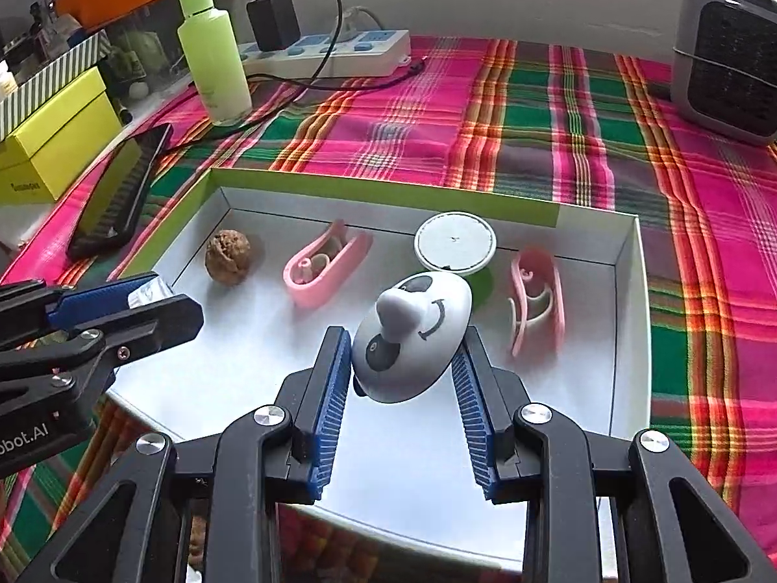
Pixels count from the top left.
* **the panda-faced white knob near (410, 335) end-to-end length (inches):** 1.7
